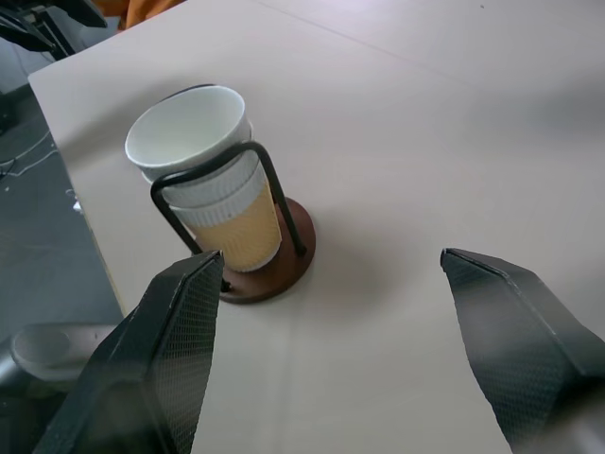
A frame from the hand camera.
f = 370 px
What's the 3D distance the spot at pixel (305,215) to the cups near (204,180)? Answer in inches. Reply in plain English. They're about 5.0 in apart.
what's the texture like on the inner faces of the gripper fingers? a fine, grid-like texture
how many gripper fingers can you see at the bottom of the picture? there are two gripper fingers.
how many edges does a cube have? a cube has 12 edges.
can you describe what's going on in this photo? some stacked cups, white on top with a tan part lower down, sit in a holder with a round brown base and a dark frame. the holder is on a pale tabletop near its edge, and dark gripper fingers reach in from the bottom. a grey floor shows past the table on the left.
